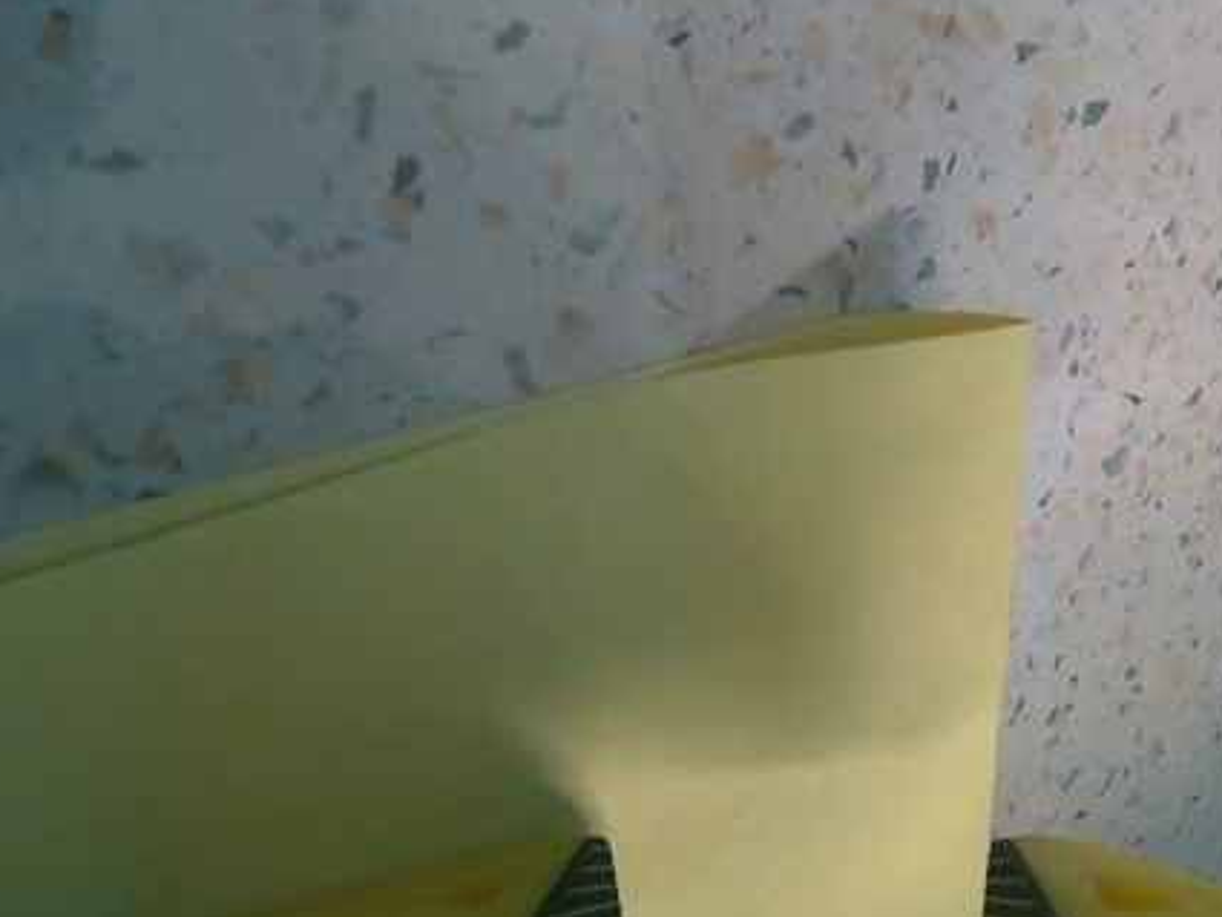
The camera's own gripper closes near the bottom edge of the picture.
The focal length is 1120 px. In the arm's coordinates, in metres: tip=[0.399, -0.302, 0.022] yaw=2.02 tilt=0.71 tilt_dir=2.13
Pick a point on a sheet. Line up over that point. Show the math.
Sheet: at (579, 619)
Where the gripper would land: (726, 825)
Offset right in the picture ≈ -0.013 m
Offset up in the picture ≈ 0.026 m
Picture right, in the arm's axes = (cos(yaw), sin(yaw)) = (cos(2.02), sin(2.02)) = (-0.434, 0.901)
Picture up, in the arm's axes = (-sin(yaw), cos(yaw)) = (-0.901, -0.434)
Move = offset right × picture right + offset up × picture up = -0.013 × (-0.434, 0.901) + 0.026 × (-0.901, -0.434) = (-0.018, -0.023) m
Goal = tip + move = (0.399, -0.302) + (-0.018, -0.023) = (0.381, -0.325) m
Distance to move = √((-0.018)² + (-0.023)²) = 0.029 m
Lined up already (within 0.02 m)? 0.029 ≥ 0.02, so no
